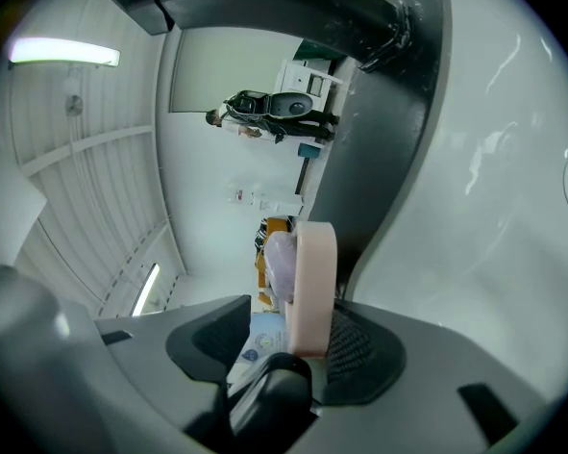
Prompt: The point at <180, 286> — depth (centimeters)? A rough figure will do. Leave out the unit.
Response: 341

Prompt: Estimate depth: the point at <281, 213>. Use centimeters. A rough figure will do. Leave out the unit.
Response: 260

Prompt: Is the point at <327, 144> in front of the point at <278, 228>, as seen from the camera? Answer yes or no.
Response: Yes.

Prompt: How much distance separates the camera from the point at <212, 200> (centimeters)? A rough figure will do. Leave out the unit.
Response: 267

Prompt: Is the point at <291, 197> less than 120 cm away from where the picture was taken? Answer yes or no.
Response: No.

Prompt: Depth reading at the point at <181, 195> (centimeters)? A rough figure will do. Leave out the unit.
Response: 251

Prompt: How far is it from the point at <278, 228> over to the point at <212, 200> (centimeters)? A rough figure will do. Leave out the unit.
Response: 141

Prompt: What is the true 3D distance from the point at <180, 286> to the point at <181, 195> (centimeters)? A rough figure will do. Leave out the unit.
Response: 261

